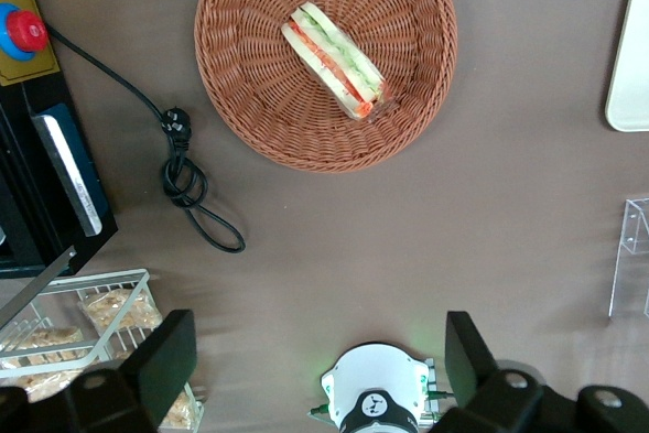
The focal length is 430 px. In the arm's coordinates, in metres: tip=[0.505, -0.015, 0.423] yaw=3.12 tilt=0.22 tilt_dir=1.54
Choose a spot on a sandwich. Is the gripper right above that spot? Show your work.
Sandwich: pixel (336, 62)
Where the gripper would land: (342, 113)
Offset right in the image ≈ -0.004 m
Offset up in the image ≈ 0.056 m
Image right, in the arm's axes = (cos(yaw), sin(yaw)) = (cos(3.12), sin(3.12)) = (-1.000, 0.022)
Image up, in the arm's axes = (-sin(yaw), cos(yaw)) = (-0.022, -1.000)
Move = offset right × image right + offset up × image up = -0.004 × (-1.000, 0.022) + 0.056 × (-0.022, -1.000) = (0.003, -0.056) m
Target = tip + move = (0.505, -0.015) + (0.003, -0.056) = (0.508, -0.071) m
Length of the move = √(0.003² + (-0.056)²) = 0.056 m
Lined up (within 0.02 m)? 0.056 ≥ 0.02, so no
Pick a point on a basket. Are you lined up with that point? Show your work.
Basket: pixel (244, 76)
Where the gripper would land: (342, 113)
Offset right in the image ≈ -0.123 m
Offset up in the image ≈ 0.031 m
Image right, in the arm's axes = (cos(yaw), sin(yaw)) = (cos(3.12), sin(3.12)) = (-1.000, 0.022)
Image up, in the arm's axes = (-sin(yaw), cos(yaw)) = (-0.022, -1.000)
Move = offset right × image right + offset up × image up = -0.123 × (-1.000, 0.022) + 0.031 × (-0.022, -1.000) = (0.122, -0.034) m
Target = tip + move = (0.505, -0.015) + (0.122, -0.034) = (0.627, -0.049) m
Length of the move = √(0.122² + (-0.034)²) = 0.127 m
Lined up (within 0.02 m)? 0.127 ≥ 0.02, so no
